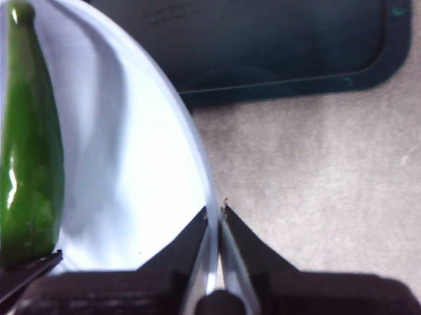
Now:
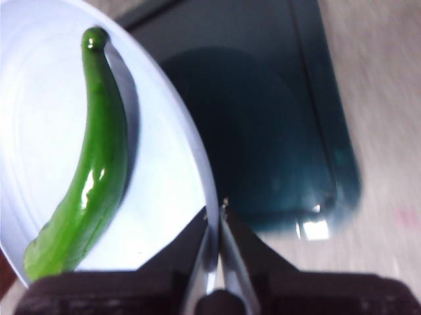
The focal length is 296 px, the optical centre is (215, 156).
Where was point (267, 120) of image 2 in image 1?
out of view
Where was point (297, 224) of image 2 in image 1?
[328, 95]
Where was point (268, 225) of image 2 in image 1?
[298, 95]
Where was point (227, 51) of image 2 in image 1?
out of view
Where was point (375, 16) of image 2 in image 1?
out of view
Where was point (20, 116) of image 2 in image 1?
out of view
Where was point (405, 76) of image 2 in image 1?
out of view
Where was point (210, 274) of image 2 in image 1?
moved
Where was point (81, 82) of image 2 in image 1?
out of view
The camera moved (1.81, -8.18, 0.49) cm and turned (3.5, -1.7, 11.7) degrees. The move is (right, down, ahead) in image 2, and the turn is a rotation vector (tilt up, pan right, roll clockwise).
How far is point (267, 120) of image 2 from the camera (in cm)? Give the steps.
Same point in image 1: out of view, so can't triangulate
Estimated depth ~ 17.7 cm
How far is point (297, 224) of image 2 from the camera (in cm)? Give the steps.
Same point in image 1: (328, 95)
Lens distortion: small
Corrected for the turn = (328, 95) rotated by (-3.5, 1.7, -11.7) degrees = (324, 91)
Shift in y = 91 - 224 = -133 px
Pixels from centre = 91 - 156 = -65 px
Depth = (focal length * move down - pixels from centre * move ahead) / shift = (296 * (-8.18) - (-65) * 0.49) / (-133) = (-2421.28 - (-31.85)) / (-133) = -2389.43 / (-133) = 18.0 cm
